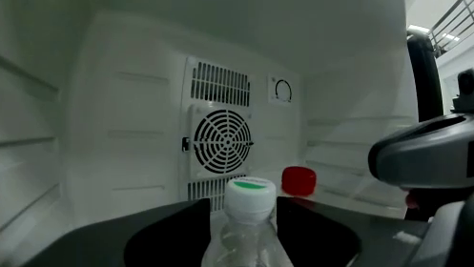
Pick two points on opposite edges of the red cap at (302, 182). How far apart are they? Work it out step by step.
True size ≈ 3.2 cm
Edge pixels: (281, 182), (316, 182)
Apparent size = 316 - 281 = 35 px
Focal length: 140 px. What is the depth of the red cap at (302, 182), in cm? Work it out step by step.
Distance from the camera = focal length · true size / apparent size = 140 · 3.2 / 35 = 12.8 cm
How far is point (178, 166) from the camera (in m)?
0.155
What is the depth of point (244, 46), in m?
0.187
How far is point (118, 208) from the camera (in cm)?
11.6
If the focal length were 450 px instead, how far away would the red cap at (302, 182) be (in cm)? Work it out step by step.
Distance from the camera = focal length · true size / apparent size = 450 · 3.2 / 35 = 41.1 cm
